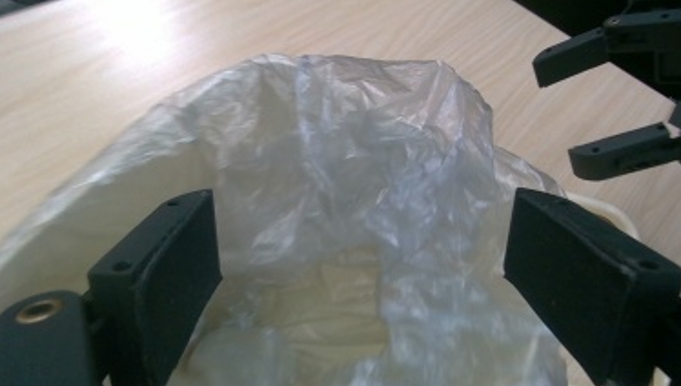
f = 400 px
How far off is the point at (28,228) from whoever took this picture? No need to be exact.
Around 12 cm.
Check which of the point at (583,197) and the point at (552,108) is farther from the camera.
My answer is the point at (552,108).
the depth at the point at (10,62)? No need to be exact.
I'd estimate 33 cm.
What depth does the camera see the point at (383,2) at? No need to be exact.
Approximately 46 cm.
